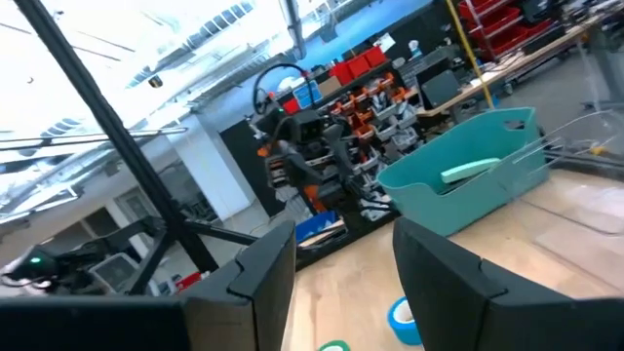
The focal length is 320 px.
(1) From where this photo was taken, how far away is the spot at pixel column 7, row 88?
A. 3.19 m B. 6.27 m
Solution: A.
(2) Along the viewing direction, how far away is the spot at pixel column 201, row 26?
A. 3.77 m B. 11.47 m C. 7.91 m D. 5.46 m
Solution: A.
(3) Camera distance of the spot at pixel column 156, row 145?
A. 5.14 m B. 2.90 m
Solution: A.
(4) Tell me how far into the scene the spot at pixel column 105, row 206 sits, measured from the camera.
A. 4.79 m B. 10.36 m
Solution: A.
